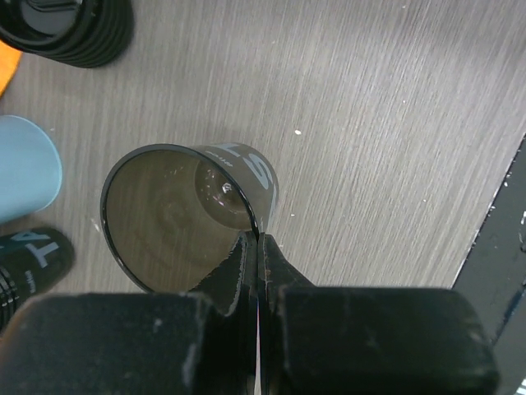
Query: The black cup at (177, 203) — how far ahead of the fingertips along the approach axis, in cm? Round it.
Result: 6 cm.
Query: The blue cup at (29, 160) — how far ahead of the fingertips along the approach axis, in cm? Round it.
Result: 14 cm.
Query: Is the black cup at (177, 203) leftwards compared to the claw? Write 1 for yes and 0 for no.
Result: 1
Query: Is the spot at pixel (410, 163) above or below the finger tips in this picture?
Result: Above.
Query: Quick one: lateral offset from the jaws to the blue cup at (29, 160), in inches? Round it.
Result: Left by 9 in.
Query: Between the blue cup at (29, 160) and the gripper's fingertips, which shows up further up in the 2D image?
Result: The blue cup at (29, 160).
